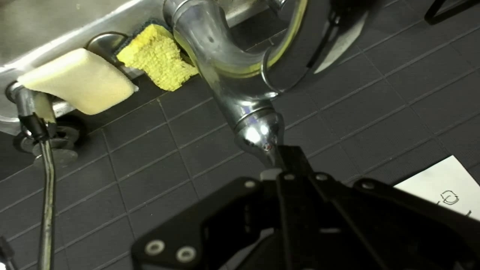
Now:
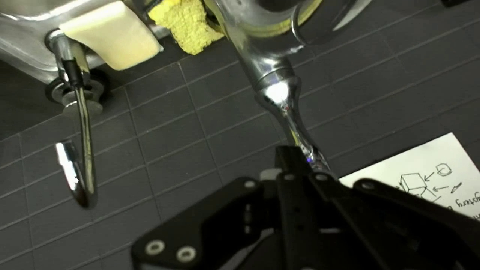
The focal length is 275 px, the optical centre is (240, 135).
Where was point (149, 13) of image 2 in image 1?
[117, 56]
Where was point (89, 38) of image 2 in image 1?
[52, 87]
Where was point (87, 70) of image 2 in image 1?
[54, 121]
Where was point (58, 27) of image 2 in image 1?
[17, 80]
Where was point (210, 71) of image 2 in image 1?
[192, 106]
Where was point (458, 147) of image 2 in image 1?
[462, 171]
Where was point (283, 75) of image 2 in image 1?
[263, 117]
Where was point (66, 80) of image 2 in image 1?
[29, 135]
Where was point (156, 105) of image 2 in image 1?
[136, 146]
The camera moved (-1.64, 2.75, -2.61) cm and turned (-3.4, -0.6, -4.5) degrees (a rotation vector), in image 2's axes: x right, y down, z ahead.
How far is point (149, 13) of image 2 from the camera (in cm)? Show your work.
In image 1: (117, 56)
Lens distortion: small
With the camera's turn undone = (117, 56) rotated by (3.4, 0.6, 4.5) degrees = (125, 29)
Disparity in x = 125 - 149 = -24 px
Pixels from centre = 125 - 240 = -115 px
Depth = (focal length * move right - pixels from centre * move ahead) / disparity = (275 * (-1.64) - (-115) * (-2.61)) / (-24) = (-451 - 300.15) / (-24) = -751.15 / (-24) = 31.3 cm
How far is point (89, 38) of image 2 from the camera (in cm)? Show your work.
In image 1: (52, 87)
Lens distortion: small
With the camera's turn undone = (52, 87) rotated by (3.4, 0.6, 4.5) degrees = (59, 56)
Disparity in x = 59 - 89 = -30 px
Pixels from centre = 59 - 240 = -181 px
Depth = (focal length * move right - pixels from centre * move ahead) / disparity = (275 * (-1.64) - (-181) * (-2.61)) / (-30) = (-451 - 472.41) / (-30) = -923.41 / (-30) = 30.8 cm
